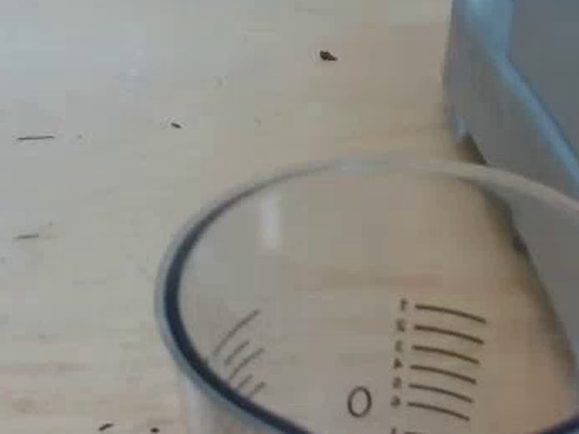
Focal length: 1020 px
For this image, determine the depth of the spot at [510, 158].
Roughly 298mm.
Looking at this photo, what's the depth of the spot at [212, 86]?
It's roughly 404mm from the lens.
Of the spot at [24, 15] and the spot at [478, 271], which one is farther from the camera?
My answer is the spot at [24, 15].
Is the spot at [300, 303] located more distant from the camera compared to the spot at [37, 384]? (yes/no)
no
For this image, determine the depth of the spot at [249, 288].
124mm or so.
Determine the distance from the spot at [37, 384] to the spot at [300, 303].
About 149mm apart.
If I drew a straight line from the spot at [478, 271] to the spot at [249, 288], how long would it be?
It comes to 30mm.
